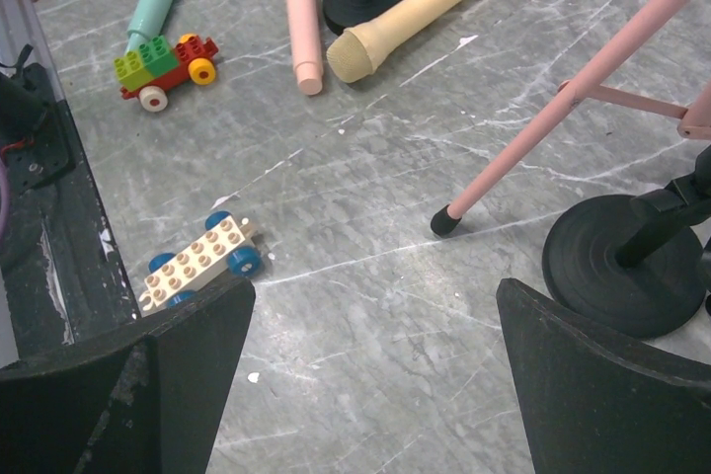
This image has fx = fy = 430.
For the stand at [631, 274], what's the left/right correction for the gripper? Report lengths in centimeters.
Right: 18.4 cm.
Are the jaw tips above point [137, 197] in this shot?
No.
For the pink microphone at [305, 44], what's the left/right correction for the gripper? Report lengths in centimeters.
Left: 8.2 cm.
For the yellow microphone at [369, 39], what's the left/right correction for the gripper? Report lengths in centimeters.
Left: 1.3 cm.
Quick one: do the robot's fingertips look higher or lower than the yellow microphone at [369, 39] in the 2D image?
Lower.
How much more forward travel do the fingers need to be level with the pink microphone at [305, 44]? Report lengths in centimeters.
35.9 cm.
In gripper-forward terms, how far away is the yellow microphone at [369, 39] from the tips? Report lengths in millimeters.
331 mm.
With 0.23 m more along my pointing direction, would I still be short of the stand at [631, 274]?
No.
